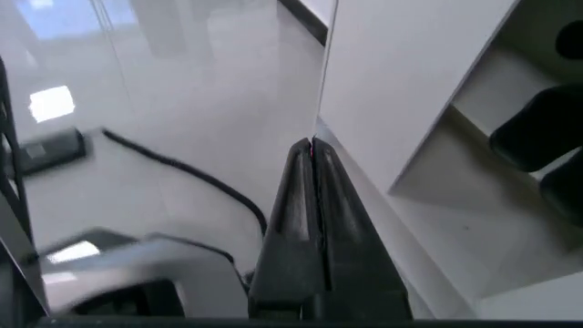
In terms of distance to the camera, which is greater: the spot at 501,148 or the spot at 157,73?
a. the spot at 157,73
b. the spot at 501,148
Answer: a
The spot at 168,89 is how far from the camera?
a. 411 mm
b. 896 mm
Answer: b
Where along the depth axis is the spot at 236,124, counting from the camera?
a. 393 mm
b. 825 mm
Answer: b
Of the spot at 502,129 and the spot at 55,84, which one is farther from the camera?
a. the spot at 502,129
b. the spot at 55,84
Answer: b
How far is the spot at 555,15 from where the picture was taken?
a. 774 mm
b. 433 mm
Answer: b
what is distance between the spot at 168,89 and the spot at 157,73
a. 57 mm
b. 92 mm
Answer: b
